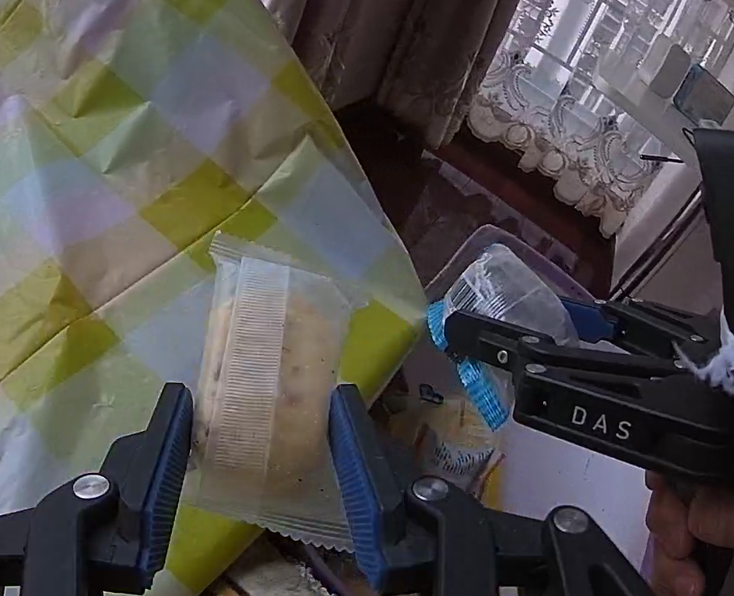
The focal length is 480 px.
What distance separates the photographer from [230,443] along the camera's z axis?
0.104 meters

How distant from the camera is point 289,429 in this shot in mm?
110

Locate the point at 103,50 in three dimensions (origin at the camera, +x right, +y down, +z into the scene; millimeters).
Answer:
(-161, -159, 241)

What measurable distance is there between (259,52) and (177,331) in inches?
6.44

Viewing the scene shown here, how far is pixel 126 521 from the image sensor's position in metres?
0.063

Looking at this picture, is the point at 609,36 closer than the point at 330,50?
No

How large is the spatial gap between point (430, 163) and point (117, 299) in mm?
1798

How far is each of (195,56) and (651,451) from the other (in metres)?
0.292

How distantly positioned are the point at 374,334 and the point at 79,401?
0.144 metres

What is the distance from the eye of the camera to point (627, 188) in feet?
4.913

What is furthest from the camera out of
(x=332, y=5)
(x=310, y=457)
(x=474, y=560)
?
(x=332, y=5)

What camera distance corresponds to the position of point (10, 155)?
20.8cm

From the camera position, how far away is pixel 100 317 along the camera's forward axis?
18.5 centimetres

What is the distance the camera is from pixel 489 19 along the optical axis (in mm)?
1250

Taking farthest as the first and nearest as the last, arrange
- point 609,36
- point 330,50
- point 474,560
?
point 609,36, point 330,50, point 474,560

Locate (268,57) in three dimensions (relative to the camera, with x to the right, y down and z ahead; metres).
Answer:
(-0.051, -0.136, 0.244)

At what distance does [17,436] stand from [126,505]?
12.0cm

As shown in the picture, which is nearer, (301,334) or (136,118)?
(301,334)

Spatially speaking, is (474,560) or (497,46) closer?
(474,560)

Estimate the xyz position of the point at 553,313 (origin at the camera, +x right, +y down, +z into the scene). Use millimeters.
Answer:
(89, 8, 216)

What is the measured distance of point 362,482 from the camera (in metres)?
0.080

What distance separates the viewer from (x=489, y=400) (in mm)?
191

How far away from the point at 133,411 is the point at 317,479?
9.9 centimetres
